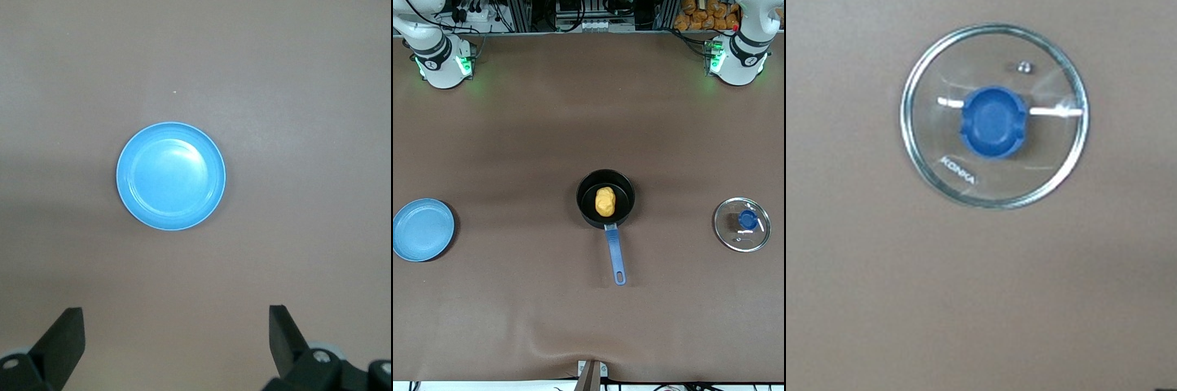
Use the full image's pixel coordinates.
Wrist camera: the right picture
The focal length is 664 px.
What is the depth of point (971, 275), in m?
0.645
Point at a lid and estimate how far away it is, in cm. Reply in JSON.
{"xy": [995, 117], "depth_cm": 56.7}
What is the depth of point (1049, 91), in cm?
61.6
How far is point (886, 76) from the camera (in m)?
0.615
